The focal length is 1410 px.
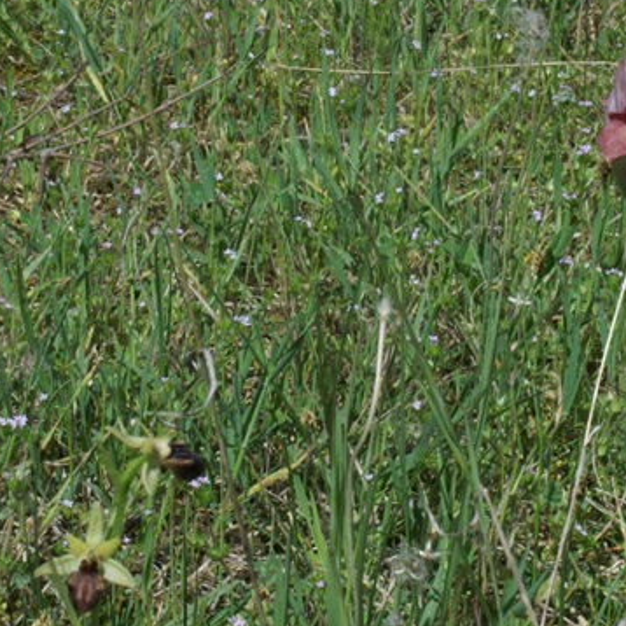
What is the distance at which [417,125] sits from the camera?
291 centimetres

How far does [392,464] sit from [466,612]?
297mm

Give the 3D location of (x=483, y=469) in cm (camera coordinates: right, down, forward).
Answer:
(25, 23, 207)

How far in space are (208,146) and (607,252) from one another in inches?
34.5

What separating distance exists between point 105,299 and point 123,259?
0.07 meters

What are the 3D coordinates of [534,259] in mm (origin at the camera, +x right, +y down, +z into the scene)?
(394, -95, 2503)

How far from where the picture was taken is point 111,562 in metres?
1.28

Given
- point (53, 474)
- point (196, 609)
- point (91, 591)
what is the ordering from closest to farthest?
point (91, 591) < point (196, 609) < point (53, 474)

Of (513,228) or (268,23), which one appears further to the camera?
(268,23)

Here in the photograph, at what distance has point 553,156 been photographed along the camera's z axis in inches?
112

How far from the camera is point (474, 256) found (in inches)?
95.3

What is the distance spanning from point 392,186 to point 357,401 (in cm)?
63

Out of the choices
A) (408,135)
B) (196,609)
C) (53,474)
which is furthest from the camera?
(408,135)

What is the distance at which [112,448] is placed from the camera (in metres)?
2.05

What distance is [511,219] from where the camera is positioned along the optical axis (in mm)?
2345

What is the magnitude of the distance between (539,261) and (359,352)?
50cm

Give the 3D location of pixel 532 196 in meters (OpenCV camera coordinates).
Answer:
(0.42, -0.22, 2.71)

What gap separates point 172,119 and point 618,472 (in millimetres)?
1284

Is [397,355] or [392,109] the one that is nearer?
[397,355]

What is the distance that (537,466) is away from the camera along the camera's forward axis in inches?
81.3

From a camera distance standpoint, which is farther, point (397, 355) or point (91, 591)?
point (397, 355)

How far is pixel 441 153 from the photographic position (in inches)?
107

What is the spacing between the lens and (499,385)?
219 centimetres
